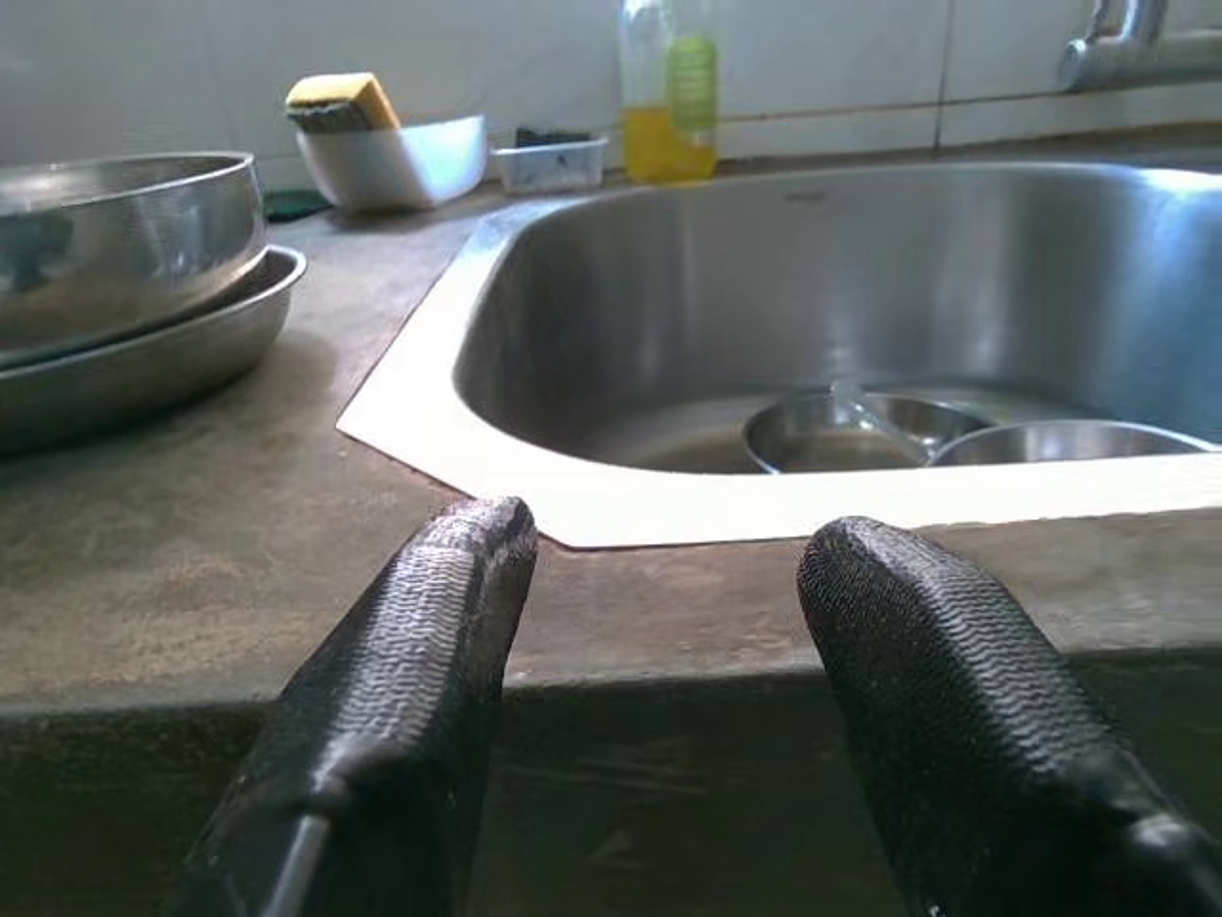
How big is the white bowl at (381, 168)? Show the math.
Actual size ≈ 12.1 cm
Edges: (312, 175), (485, 158)
Apparent size = √((485 − 312)² + (175 − 158)²) = 174 px
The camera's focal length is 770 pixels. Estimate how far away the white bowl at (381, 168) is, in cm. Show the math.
Distance from the camera = focal length × actual size / apparent size = 770 × 12.1 / 174 = 53.5 cm
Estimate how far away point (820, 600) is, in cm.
10.0
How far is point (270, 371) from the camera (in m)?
0.277
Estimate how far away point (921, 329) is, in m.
0.616
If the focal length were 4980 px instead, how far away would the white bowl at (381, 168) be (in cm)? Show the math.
Distance from the camera = focal length × actual size / apparent size = 4980 × 12.1 / 174 = 346.3 cm
